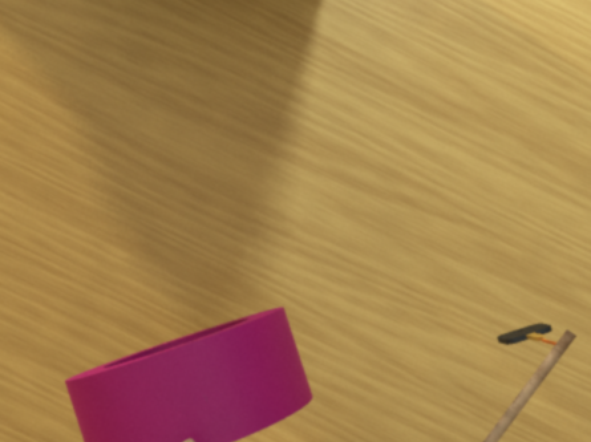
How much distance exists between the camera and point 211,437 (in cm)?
38.7

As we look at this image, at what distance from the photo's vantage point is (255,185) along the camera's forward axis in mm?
630

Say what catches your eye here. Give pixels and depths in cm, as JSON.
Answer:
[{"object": "key", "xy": [525, 333], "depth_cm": 48.7}]

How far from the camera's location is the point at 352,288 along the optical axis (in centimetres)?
62.7

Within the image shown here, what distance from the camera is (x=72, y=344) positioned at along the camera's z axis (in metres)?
0.62
